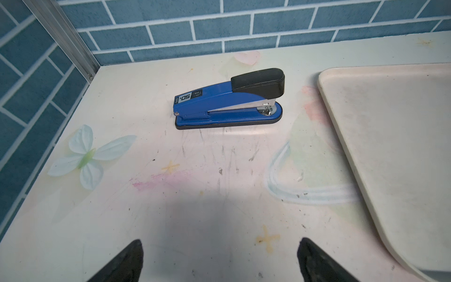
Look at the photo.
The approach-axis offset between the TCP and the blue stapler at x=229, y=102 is fifteen centimetres.
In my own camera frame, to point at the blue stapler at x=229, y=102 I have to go up.
